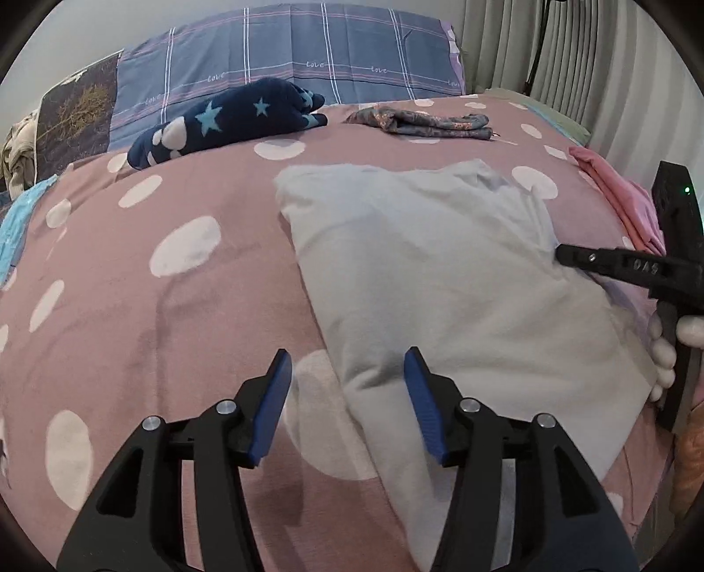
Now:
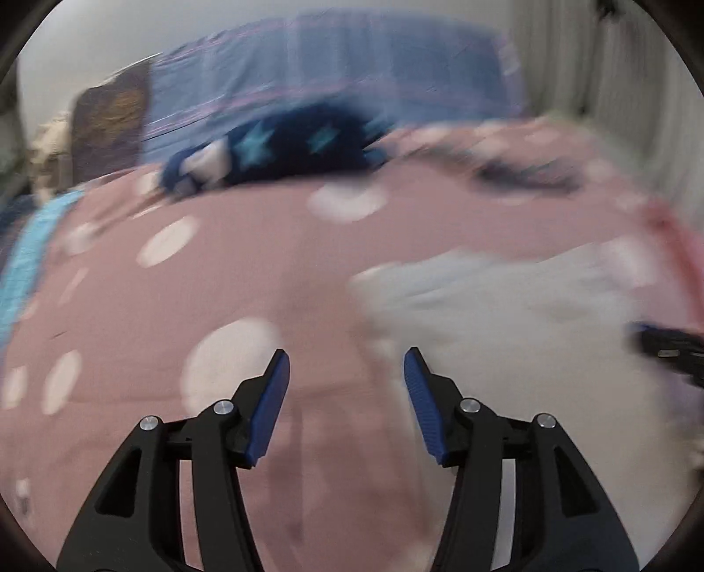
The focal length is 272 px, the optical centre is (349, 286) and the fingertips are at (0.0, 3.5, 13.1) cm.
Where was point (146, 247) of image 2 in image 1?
[122, 198]
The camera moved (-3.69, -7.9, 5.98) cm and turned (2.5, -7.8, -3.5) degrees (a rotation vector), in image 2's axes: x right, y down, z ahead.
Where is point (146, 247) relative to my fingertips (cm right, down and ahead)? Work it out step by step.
Same point in image 1: (122, 198)
Lens distortion: too large to triangulate
Depth ~ 23.8 cm
Right of the camera ~ -22.7 cm
Down from the camera ~ -4.4 cm
From the fingertips = (right, down, depth) - fingertips = (-22.7, -4.4, 23.8) - (0.0, 3.5, 13.1) = (-22.7, -7.9, 10.7) cm
If I closed now, would that point be between the fingertips? no
